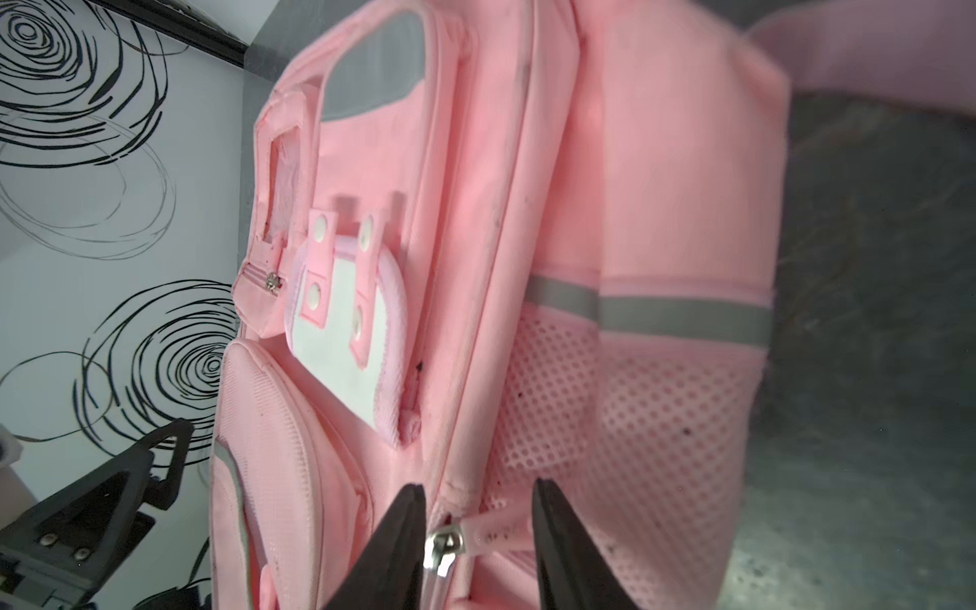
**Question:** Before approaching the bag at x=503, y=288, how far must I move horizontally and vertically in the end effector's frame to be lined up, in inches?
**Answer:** right by 0.4 in / up by 1.7 in

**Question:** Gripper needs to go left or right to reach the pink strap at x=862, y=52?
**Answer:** right

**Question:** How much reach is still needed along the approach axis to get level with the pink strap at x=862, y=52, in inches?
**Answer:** about 2.4 in

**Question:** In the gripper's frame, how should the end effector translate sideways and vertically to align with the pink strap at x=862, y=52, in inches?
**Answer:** right by 4.7 in / up by 4.1 in

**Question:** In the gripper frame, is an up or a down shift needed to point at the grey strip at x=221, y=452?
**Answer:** down

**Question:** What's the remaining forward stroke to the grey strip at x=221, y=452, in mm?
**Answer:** about 115 mm

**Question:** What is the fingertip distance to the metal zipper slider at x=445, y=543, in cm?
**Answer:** about 2.2 cm

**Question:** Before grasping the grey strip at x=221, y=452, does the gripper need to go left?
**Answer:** yes

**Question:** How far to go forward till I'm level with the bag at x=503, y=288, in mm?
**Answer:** about 35 mm

